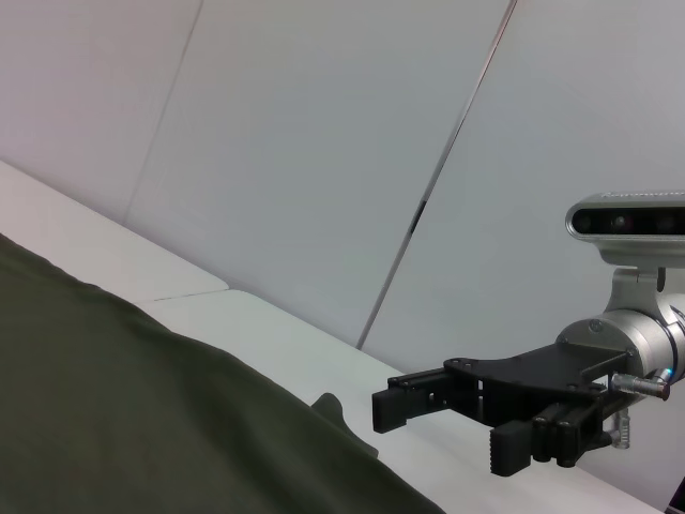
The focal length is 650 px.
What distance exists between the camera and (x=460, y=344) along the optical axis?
2.634 feet

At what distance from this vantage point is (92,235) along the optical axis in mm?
835

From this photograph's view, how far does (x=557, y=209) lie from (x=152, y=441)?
0.537m

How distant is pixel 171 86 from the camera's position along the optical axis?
0.910 m

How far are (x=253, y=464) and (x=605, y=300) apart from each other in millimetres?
494

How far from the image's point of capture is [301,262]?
0.864 meters

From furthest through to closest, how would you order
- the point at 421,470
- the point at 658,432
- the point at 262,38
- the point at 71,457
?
the point at 262,38 → the point at 658,432 → the point at 421,470 → the point at 71,457

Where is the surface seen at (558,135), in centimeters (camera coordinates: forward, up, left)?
(75.0, 14.4, -25.5)

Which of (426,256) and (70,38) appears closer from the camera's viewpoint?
(426,256)

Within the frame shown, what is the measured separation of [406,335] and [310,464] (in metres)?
0.402

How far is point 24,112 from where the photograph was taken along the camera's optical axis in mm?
990

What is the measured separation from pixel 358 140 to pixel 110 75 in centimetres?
38.3

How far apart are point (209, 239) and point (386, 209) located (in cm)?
25.7

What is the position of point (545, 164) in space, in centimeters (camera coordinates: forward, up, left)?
(75.7, 11.2, -24.3)

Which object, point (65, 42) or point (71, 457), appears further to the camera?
point (65, 42)

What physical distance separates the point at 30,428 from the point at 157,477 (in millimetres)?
82

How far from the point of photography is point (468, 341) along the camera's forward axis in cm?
80.0

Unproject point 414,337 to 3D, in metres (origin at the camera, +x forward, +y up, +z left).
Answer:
(0.821, -0.096, -0.101)

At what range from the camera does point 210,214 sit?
0.904 metres

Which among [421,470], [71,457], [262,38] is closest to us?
[71,457]

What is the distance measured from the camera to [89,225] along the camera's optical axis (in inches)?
34.10

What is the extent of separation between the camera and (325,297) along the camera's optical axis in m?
0.856

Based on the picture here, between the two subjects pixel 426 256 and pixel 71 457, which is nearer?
pixel 71 457
